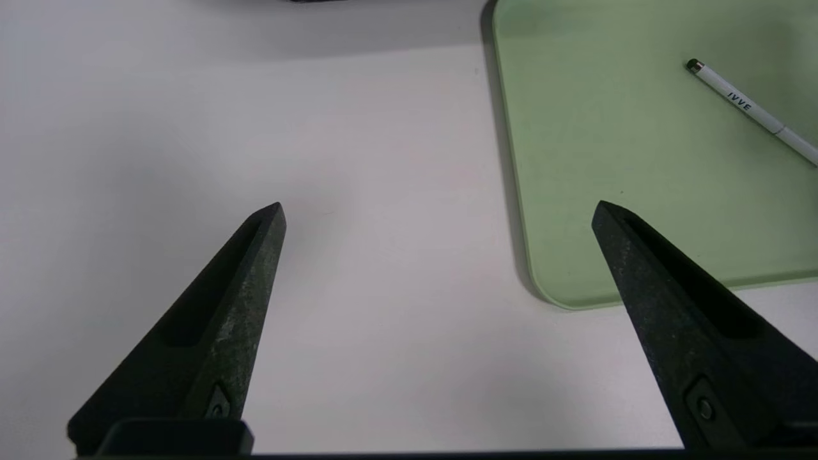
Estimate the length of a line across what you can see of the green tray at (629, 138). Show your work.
Physical size ≈ 24.0 cm
Edge pixels: (512, 154), (797, 154)
Apparent size = 797 − 512 = 285 px
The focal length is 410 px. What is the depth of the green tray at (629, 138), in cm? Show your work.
Depth = focal length × physical size / apparent size = 410 × 24.0 / 285 = 34.5 cm
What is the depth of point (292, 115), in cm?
33.2
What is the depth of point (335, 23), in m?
0.343
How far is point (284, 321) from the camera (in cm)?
31.0
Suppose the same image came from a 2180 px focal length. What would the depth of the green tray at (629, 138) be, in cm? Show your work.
Depth = focal length × physical size / apparent size = 2180 × 24.0 / 285 = 183.6 cm
